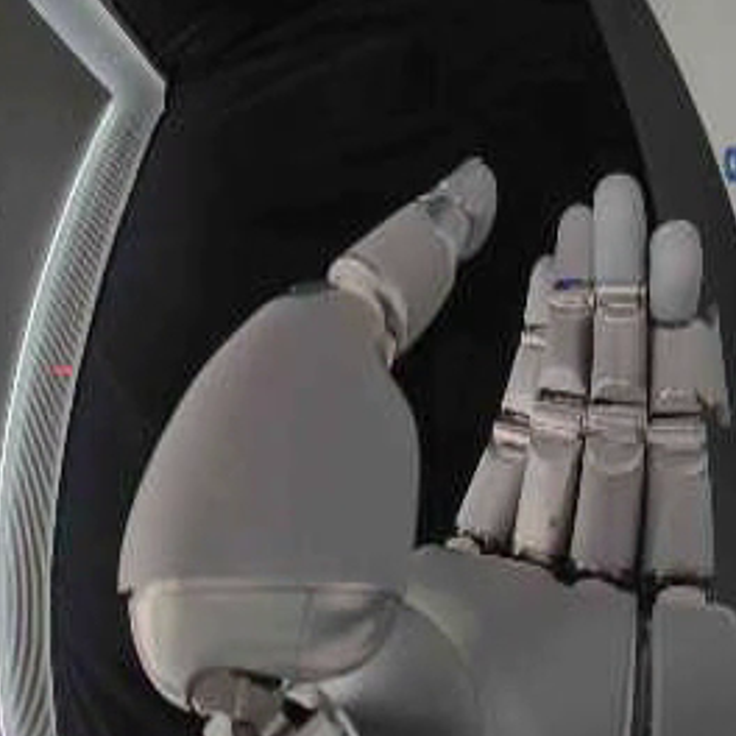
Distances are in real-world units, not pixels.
What's the length of the vector from pixel column 313, row 146 to pixel column 249, row 216? Use a full sentence.
The vector from pixel column 313, row 146 to pixel column 249, row 216 has a length of 9.2 in.

How far away does pixel column 204, row 140 sit from the point where this was shot? Use a full sentence.
The camera is separated from pixel column 204, row 140 by 50.2 in.

Does pixel column 249, row 216 or pixel column 224, row 90 sit farther from the camera? Use a full sentence.
Between pixel column 249, row 216 and pixel column 224, row 90, the more distant from the lens is pixel column 224, row 90.

hey which is further back, pixel column 408, row 104 or pixel column 204, row 124
Use a full sentence.
Comparing pixel column 204, row 124 and pixel column 408, row 104, the more distant object is pixel column 204, row 124.

Where along the depth axis is pixel column 313, row 146, counting from the camera? Use a full sentence.
Looking through the camera, pixel column 313, row 146 is about 38.9 in away.

Could you estimate how far pixel column 687, row 160 is from the camera? Use a full sentence.
The depth of pixel column 687, row 160 is 9.2 in.

How much distance lies between pixel column 408, row 104 and pixel column 204, row 140, point to point? Use a full sentence.
The Euclidean distance from pixel column 408, row 104 to pixel column 204, row 140 measures 32.6 in.

